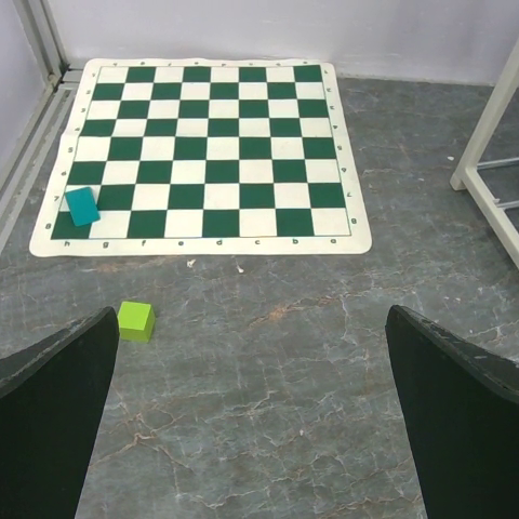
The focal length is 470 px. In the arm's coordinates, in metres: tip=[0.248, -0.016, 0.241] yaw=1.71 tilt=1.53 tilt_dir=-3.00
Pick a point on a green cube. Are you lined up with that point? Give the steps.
Green cube: at (134, 316)
Where the gripper would land if lowered vertically: (251, 482)
Error right in the image ≈ -0.096 m
Error up in the image ≈ 0.121 m
Image right, in the arm's axes = (cos(yaw), sin(yaw)) = (cos(1.71), sin(1.71)) = (-0.139, 0.990)
Image up, in the arm's axes = (-sin(yaw), cos(yaw)) = (-0.990, -0.139)
Move = error right × image right + error up × image up = -0.096 × (-0.139, 0.990) + 0.121 × (-0.990, -0.139) = (-0.106, -0.112) m
Goal = tip + move = (0.248, -0.016) + (-0.106, -0.112) = (0.142, -0.128) m
Length of the move = √((-0.106)² + (-0.112)²) = 0.154 m
Lined up (within 0.02 m)? 0.154 ≥ 0.02, so no
